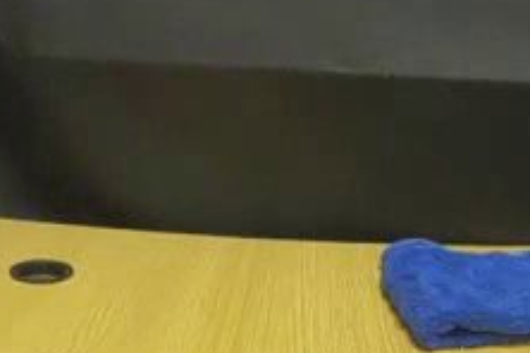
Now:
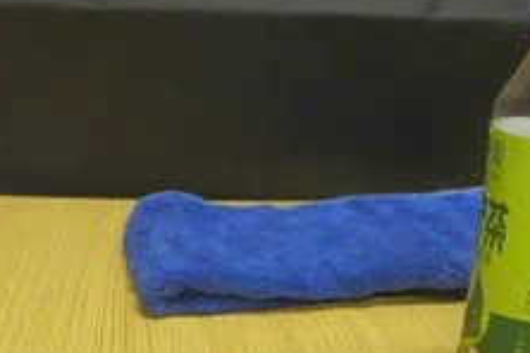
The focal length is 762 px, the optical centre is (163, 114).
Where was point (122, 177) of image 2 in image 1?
[369, 226]
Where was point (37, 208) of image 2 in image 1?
[293, 251]
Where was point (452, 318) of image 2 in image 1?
out of view
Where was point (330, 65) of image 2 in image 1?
out of view
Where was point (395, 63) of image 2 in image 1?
out of view
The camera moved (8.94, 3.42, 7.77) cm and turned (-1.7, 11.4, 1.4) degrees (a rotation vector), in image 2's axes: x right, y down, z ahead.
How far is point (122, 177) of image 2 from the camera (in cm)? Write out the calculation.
Same point in image 1: (369, 226)
Lens distortion: too large to triangulate
Estimated depth ≈ 66.2 cm
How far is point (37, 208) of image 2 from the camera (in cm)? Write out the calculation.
Same point in image 1: (293, 251)
Lens distortion: too large to triangulate
Estimated depth ≈ 63.4 cm
